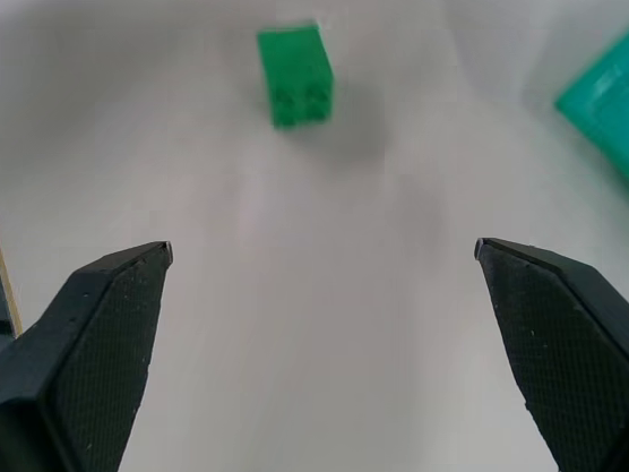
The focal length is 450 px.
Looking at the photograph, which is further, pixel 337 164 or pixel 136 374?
pixel 337 164

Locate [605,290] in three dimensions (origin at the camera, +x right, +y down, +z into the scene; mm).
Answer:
(47, 9, 72)

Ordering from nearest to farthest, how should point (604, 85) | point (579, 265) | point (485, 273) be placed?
point (579, 265) → point (485, 273) → point (604, 85)

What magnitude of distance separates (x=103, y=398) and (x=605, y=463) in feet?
0.241

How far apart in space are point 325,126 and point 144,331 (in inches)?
6.48

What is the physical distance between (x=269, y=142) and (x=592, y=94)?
0.156m

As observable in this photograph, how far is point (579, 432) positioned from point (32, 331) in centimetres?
8.2

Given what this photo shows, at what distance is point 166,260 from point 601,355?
0.084 meters

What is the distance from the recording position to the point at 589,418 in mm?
67

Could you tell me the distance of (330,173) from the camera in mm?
216

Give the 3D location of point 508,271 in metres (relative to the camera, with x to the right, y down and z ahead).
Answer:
(0.039, 0.007, 0.090)

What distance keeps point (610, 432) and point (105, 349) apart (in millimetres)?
74

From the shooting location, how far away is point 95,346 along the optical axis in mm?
65

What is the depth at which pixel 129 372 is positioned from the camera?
77 mm

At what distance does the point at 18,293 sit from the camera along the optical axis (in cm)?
19.5

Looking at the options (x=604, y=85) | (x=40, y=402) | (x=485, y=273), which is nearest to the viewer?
(x=40, y=402)

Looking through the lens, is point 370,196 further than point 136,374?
Yes

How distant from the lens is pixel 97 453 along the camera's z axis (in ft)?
0.214

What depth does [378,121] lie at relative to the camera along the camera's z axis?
9.00 inches

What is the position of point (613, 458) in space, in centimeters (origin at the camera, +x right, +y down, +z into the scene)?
(4.2, 3.1, 6.3)

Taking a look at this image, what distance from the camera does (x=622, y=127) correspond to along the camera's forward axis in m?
0.207

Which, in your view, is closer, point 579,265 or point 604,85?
point 579,265

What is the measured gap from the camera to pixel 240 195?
0.210m
